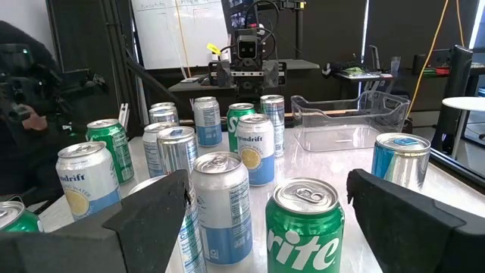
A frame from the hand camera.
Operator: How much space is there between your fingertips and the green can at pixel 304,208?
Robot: 8.9 cm
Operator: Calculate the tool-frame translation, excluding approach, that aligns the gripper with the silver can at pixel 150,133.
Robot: 16.6 cm to the left, then 7.6 cm down
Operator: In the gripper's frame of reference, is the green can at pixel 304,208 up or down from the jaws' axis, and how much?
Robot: 5.9 cm down
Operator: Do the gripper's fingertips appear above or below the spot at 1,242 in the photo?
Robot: above
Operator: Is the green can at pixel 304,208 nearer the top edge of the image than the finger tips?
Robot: no
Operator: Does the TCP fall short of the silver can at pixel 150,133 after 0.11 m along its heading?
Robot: yes
